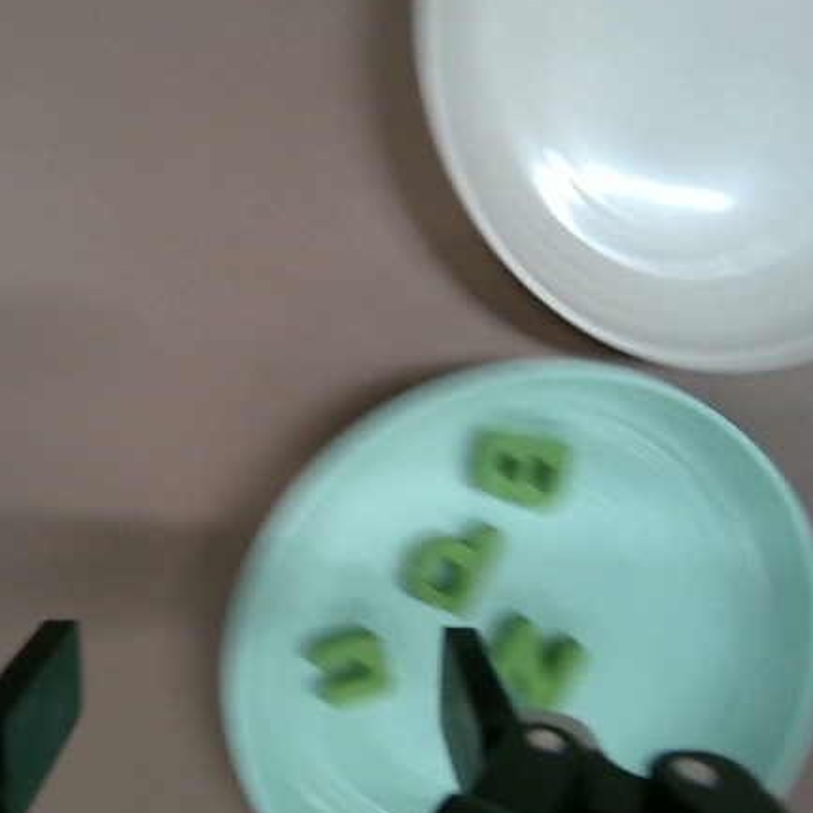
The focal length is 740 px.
> How far off is the plate located at (672, 556) from the hand's fingertips?
165 mm
